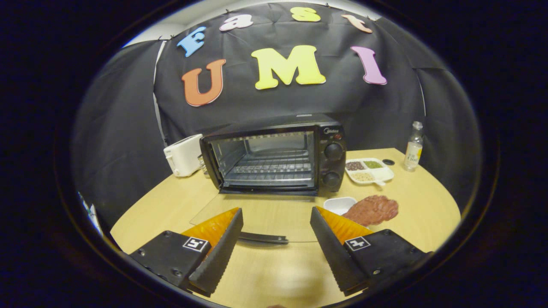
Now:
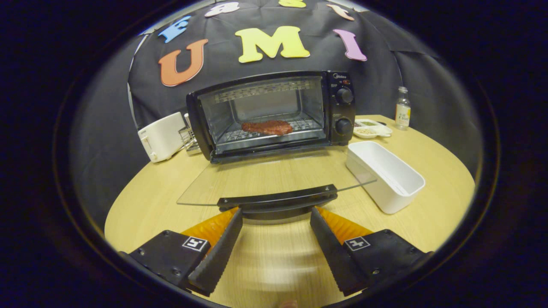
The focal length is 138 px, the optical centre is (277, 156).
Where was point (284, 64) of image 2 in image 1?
[299, 92]
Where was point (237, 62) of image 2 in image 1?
[254, 88]
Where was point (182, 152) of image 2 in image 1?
[201, 172]
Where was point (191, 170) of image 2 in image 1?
[206, 192]
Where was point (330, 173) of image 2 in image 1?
[306, 219]
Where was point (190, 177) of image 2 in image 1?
[203, 199]
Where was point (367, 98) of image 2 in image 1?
[383, 127]
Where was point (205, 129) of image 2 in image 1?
[215, 168]
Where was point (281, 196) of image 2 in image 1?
[249, 236]
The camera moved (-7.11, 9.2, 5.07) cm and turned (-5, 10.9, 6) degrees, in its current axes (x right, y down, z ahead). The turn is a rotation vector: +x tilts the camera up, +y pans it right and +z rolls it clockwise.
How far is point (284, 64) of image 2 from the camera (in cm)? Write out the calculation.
In image 1: (299, 92)
Lens distortion: too large to triangulate
Depth ≈ 48.9 cm
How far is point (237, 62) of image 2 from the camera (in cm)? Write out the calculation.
In image 1: (254, 88)
Lens distortion: too large to triangulate
Depth ≈ 46.0 cm
